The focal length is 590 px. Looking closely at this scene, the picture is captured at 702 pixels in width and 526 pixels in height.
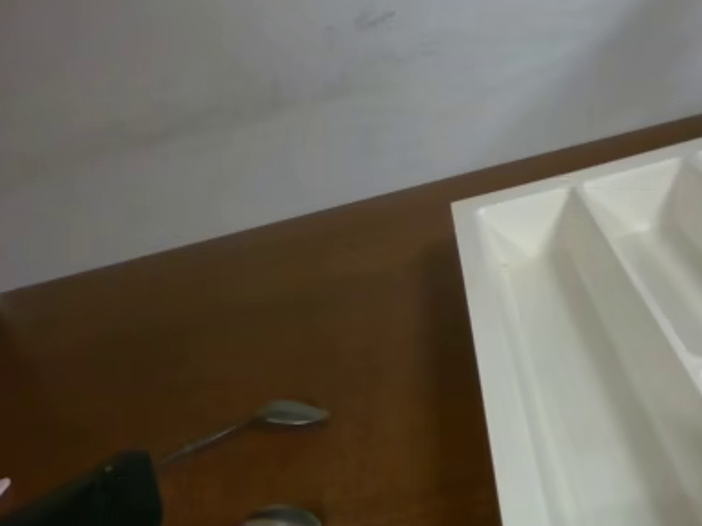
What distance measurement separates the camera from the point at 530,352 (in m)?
0.345

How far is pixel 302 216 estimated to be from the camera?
641 mm

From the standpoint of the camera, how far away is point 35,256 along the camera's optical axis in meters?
0.704

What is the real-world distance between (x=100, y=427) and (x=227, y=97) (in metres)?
0.318

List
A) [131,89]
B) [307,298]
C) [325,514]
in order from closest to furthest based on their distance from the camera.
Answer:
[325,514] < [307,298] < [131,89]

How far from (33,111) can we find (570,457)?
1.933ft

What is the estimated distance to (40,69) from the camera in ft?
1.968

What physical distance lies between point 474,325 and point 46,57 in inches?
19.70

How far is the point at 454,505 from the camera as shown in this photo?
0.914 ft

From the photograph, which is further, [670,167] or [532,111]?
[532,111]

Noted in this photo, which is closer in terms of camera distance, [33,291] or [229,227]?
[229,227]

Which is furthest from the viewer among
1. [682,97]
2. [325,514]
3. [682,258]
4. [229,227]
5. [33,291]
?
[33,291]

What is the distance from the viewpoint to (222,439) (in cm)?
37.9

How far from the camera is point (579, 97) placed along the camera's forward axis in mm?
550

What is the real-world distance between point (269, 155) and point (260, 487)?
36.4 centimetres

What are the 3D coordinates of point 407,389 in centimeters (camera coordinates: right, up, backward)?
(3.5, -7.7, -35.9)

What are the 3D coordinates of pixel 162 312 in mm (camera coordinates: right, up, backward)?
(-165, -45, -555)

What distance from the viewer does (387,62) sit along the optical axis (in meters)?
0.556

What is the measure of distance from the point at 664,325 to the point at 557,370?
0.258 feet

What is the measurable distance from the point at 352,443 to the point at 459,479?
0.236 feet

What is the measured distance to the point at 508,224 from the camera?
1.371 feet

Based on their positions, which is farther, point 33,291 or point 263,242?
point 33,291

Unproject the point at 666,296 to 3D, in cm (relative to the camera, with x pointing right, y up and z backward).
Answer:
(19.7, -2.1, -34.4)
